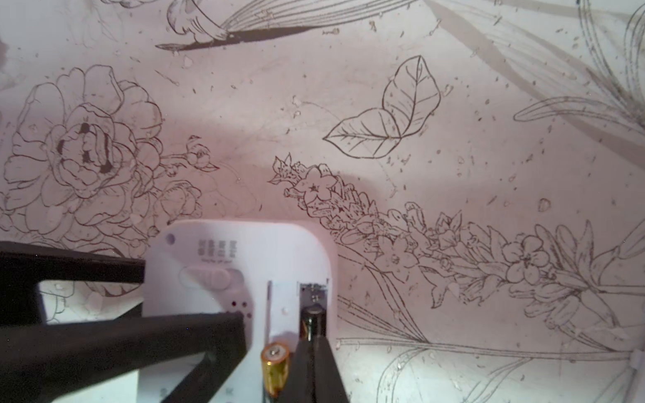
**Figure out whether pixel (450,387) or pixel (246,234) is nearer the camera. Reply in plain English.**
Looks like pixel (246,234).

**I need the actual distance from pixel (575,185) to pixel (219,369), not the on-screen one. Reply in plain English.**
Around 6.9 in.

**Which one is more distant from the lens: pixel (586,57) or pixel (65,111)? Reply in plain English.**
Pixel (65,111) is further.

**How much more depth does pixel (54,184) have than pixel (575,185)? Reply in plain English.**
by 1.0 in

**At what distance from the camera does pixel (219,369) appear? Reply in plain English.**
Somewhere near 3.7 in.

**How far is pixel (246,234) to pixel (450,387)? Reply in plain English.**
roughly 4.8 in

